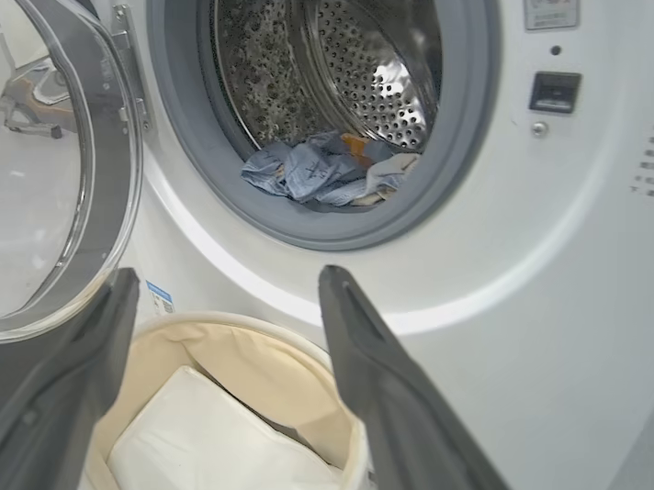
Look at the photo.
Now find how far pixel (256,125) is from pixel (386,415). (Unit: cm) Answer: 53.5
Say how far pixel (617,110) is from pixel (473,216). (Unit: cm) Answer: 11.4
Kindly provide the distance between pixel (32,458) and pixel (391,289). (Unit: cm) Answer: 39.2
